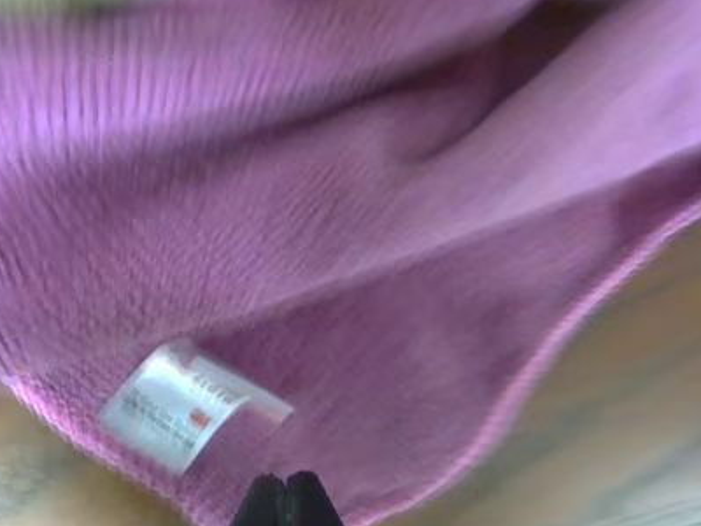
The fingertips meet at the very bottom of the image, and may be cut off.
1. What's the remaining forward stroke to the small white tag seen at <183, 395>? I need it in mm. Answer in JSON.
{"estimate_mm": 24}
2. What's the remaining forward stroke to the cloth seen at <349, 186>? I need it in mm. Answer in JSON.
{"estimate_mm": 38}
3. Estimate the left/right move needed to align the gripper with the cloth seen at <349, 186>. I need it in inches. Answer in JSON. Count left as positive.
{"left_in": -0.5}
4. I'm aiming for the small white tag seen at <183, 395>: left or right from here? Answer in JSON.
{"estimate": "left"}
